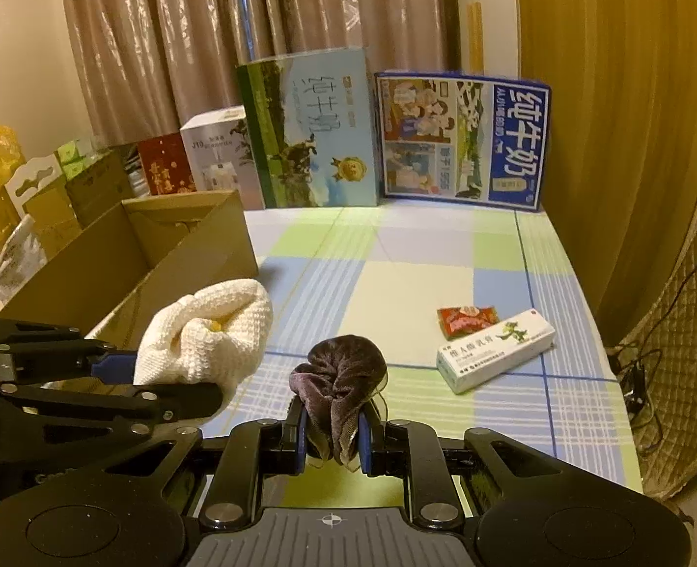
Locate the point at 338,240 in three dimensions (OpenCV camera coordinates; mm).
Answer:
(-14, -64, 552)

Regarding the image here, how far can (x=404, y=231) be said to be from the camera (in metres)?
0.554

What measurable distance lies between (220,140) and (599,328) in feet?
3.243

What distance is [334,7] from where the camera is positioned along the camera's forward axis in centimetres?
112.8

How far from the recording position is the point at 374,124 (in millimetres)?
548

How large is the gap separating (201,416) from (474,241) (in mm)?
460

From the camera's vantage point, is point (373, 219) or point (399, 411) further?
point (373, 219)

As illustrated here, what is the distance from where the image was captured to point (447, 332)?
373 mm

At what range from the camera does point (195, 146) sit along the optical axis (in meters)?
0.590

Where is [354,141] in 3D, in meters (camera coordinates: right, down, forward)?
(0.011, -0.227, 0.559)

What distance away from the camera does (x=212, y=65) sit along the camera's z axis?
4.394 ft

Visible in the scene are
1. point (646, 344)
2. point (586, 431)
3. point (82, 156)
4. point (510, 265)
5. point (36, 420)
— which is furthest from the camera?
point (82, 156)

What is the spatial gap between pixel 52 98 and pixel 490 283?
2.186 metres

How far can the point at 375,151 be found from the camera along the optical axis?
0.577 metres

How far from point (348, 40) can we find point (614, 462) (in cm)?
147.2

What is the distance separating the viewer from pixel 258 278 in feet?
1.629

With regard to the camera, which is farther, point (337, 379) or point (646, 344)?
point (646, 344)

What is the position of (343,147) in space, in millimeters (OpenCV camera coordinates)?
(-6, -221, 568)

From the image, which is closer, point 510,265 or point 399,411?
point 399,411

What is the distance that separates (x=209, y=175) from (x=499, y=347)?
1.851 feet

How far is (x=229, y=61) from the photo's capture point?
1307mm

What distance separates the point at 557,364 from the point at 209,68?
5.488 ft

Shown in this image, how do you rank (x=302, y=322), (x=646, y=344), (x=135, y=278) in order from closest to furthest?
1. (x=302, y=322)
2. (x=135, y=278)
3. (x=646, y=344)
